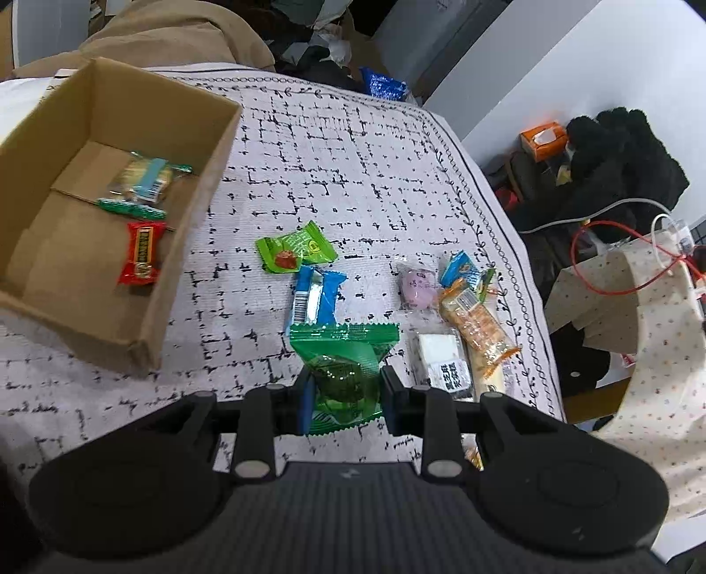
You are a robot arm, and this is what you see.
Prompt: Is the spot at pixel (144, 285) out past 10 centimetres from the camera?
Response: yep

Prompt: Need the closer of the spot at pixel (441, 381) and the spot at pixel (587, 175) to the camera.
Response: spot at pixel (441, 381)

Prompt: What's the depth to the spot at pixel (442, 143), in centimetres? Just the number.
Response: 48.4

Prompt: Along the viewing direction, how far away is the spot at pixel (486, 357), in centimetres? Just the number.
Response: 30.5

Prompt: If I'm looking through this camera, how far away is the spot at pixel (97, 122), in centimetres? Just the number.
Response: 19.8

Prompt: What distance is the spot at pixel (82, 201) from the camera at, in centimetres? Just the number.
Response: 19.8

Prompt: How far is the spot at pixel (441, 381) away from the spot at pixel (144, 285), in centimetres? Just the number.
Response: 25.7

